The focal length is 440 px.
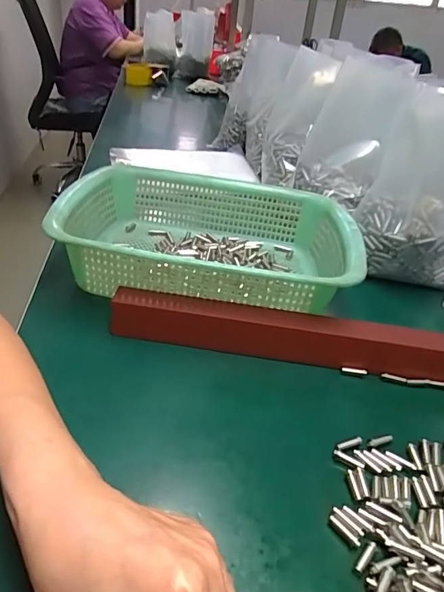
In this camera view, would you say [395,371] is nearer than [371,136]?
Yes

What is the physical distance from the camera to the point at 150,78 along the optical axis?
140.6 centimetres

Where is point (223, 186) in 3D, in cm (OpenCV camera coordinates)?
(0.1, -13.8, 54.6)

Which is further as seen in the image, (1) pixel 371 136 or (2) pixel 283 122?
(2) pixel 283 122

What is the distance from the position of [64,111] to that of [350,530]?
97.37 inches

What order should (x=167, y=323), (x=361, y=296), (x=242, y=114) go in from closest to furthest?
(x=167, y=323)
(x=361, y=296)
(x=242, y=114)

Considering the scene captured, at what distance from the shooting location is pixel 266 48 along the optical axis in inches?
30.74

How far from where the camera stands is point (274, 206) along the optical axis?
21.28 inches

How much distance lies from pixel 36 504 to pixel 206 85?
1464 mm

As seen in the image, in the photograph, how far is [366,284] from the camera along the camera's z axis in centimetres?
54.6

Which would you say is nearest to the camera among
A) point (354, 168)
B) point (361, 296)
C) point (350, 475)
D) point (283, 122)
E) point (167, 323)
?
point (350, 475)

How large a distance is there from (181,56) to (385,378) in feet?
5.411

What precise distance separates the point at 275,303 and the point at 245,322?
37 mm

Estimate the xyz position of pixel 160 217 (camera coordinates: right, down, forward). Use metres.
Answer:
(-0.080, -0.103, 0.562)

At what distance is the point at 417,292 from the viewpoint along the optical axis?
536 millimetres

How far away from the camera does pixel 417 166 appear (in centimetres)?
53.7

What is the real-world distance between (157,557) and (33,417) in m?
0.102

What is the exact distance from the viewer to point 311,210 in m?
0.532

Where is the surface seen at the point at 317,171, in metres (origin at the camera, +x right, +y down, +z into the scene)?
(0.132, -0.175, 0.610)

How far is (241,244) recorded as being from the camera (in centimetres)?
54.4

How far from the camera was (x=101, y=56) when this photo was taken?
81.10 inches

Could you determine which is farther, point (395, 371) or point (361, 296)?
point (361, 296)

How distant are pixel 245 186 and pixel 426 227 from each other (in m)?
0.213
